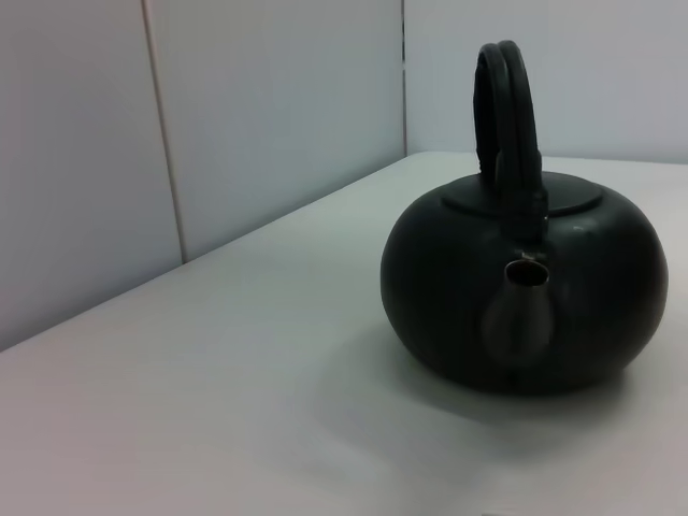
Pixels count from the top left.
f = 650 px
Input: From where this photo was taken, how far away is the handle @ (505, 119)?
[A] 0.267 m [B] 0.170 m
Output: A
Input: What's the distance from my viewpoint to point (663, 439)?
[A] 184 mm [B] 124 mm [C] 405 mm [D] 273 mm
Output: D
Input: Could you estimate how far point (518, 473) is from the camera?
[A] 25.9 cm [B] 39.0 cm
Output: A
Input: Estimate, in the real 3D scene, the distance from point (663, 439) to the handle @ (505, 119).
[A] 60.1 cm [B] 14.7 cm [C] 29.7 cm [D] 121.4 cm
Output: B
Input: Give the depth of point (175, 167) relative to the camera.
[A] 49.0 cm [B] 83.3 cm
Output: A
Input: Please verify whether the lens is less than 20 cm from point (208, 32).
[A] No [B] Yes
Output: A
